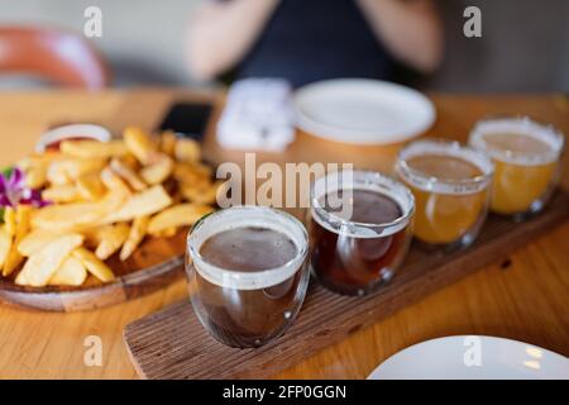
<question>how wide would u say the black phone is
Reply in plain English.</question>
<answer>Roughly 2.3in.</answer>
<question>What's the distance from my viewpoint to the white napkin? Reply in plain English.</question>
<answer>I'd estimate 42.5in.</answer>
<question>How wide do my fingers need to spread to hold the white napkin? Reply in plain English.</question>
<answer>Close to 3.8in.</answer>
